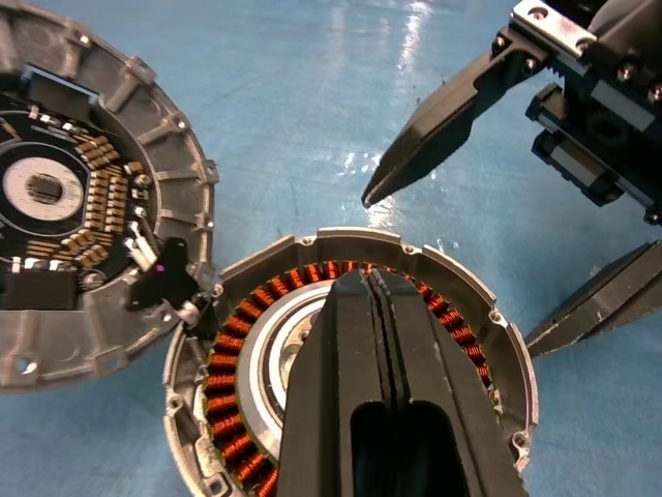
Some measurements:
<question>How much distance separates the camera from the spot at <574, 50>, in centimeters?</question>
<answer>11.5 cm or so.</answer>
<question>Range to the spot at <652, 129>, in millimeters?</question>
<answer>The camera is 113 mm from the spot at <652, 129>.</answer>
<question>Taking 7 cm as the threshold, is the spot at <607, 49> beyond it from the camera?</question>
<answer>yes</answer>
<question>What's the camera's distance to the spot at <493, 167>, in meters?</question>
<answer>I'd say 0.232 m.</answer>
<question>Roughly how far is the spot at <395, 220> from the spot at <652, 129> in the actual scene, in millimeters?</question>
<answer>Roughly 105 mm in a straight line.</answer>
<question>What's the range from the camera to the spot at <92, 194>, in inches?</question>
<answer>Roughly 4.1 in from the viewpoint.</answer>
